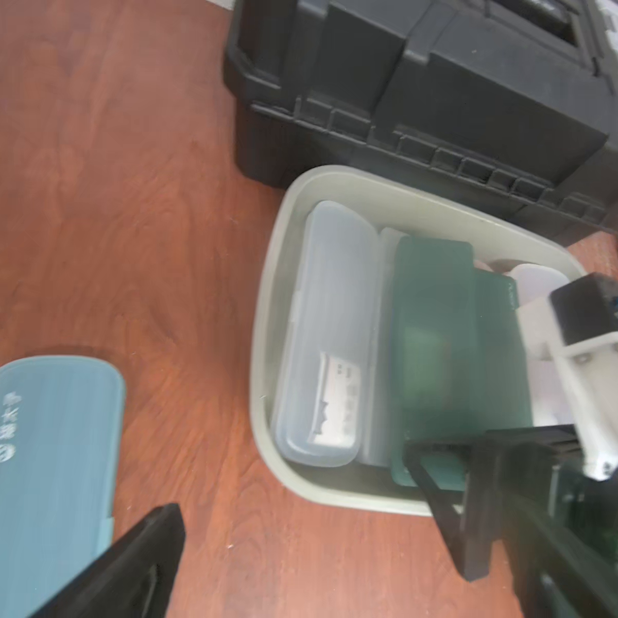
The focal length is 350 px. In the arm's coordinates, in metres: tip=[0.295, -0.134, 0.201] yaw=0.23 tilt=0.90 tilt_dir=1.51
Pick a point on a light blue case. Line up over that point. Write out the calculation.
Light blue case: pixel (32, 522)
Spot straight below the gripper: (258, 483)
Error right in the image ≈ -0.130 m
Error up in the image ≈ -0.018 m
Image right, in the arm's axes = (cos(yaw), sin(yaw)) = (cos(0.23), sin(0.23)) = (0.974, 0.228)
Image up, in the arm's axes = (-sin(yaw), cos(yaw)) = (-0.228, 0.974)
Move = error right × image right + error up × image up = -0.130 × (0.974, 0.228) + (-0.018) × (-0.228, 0.974) = (-0.123, -0.047) m
Target = tip + move = (0.295, -0.134) + (-0.123, -0.047) = (0.172, -0.181) m
Length of the move = √((-0.123)² + (-0.047)²) = 0.132 m
Lined up before the move (within 0.02 m)? 0.132 ≥ 0.02, so no
